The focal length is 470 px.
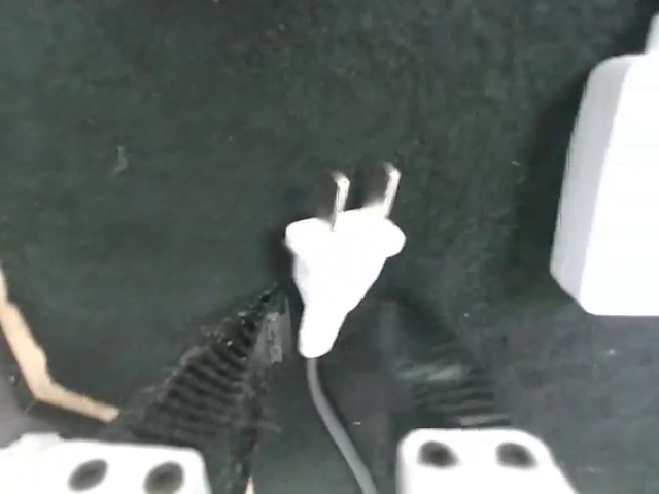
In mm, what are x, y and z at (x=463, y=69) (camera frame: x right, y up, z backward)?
(28, 34, -93)

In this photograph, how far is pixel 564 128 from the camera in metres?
0.098

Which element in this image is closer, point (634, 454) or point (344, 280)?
point (344, 280)

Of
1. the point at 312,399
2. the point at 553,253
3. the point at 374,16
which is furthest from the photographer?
the point at 312,399

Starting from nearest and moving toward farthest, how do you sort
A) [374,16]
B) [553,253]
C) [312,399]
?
1. [374,16]
2. [553,253]
3. [312,399]

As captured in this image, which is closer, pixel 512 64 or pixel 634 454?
pixel 512 64

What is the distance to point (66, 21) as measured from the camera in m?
0.091

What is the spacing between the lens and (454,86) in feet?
0.310

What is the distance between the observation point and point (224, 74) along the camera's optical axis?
0.309 ft

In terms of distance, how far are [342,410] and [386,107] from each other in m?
0.085

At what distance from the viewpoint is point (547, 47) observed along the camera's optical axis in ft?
0.299

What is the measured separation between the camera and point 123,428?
0.084m

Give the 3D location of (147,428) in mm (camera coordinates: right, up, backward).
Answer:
(-32, -34, -85)

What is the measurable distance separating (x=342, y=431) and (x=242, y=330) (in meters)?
0.052

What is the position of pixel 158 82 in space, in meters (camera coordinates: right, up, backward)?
(-0.034, 0.032, -0.095)

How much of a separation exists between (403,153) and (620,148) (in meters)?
0.040

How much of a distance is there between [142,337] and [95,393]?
2.6 centimetres

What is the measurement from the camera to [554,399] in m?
0.131

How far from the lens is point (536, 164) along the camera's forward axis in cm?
10.1

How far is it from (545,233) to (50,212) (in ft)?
0.376

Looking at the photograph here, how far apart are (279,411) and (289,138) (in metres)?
0.079

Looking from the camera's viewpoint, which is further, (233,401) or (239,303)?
(239,303)

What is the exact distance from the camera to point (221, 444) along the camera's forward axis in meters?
0.086
